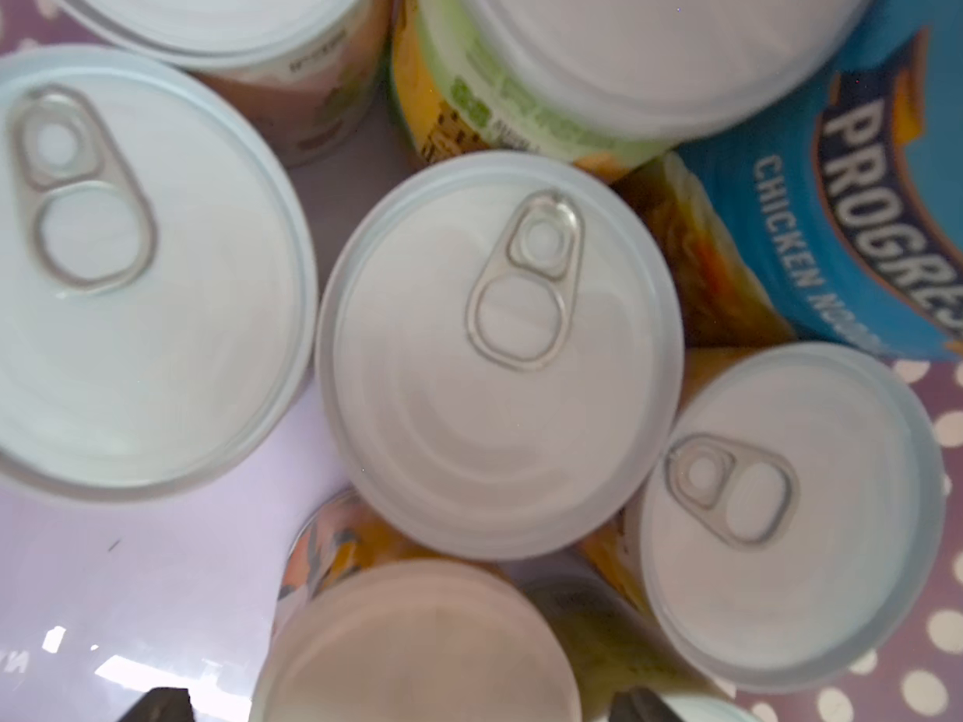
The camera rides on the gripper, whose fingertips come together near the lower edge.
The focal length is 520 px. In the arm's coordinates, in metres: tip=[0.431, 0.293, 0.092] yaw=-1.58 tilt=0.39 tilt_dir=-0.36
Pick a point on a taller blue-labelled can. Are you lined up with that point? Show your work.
Taller blue-labelled can: at (947, 204)
Going straight down, the gripper lands at: (415, 714)
Gap right in the image ≈ 0.072 m
Gap up in the image ≈ 0.082 m
Image right, in the arm's axes = (cos(yaw), sin(yaw)) = (cos(-1.58), sin(-1.58)) = (-0.009, -1.000)
Image up, in the arm's axes = (-sin(yaw), cos(yaw)) = (1.000, -0.009)
Move = gap right · image right + gap up · image up = 0.072 · (-0.009, -1.000) + 0.082 · (1.000, -0.009) = (0.081, -0.073) m
Target = tip + move = (0.431, 0.293) + (0.081, -0.073) = (0.512, 0.220) m
Distance to move = √(0.081² + (-0.073)²) = 0.109 m
Lined up (within 0.02 m)? 0.109 ≥ 0.02, so no
